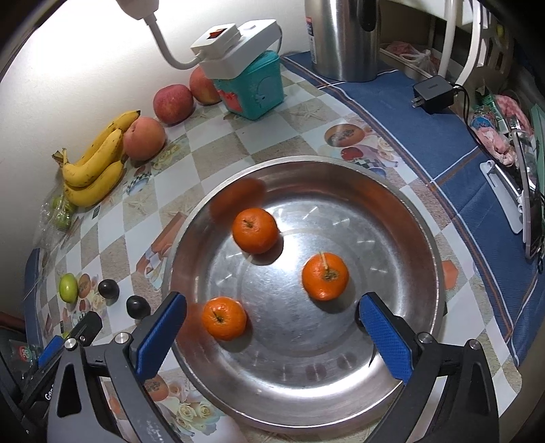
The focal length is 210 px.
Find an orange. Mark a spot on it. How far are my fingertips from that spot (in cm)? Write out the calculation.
Where the fingertips would meet: at (273, 292), depth ≈ 12.9 cm
Orange: at (326, 271), depth ≈ 14.4 cm
Forward = object depth - fingertip depth = 14.4 - 12.9 = 1.5 cm
Right of the fingertips ≈ 3.8 cm
Down from the fingertips ≈ -1.0 cm
Total distance = √(forward² + right² + down²) = √(1.5² + 3.8² + (-1.0)²) = 4.2 cm
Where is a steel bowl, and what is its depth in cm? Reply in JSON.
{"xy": [299, 372], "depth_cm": 14.8}
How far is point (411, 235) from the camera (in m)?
0.15
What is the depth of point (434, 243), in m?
0.13
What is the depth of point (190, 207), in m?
0.23
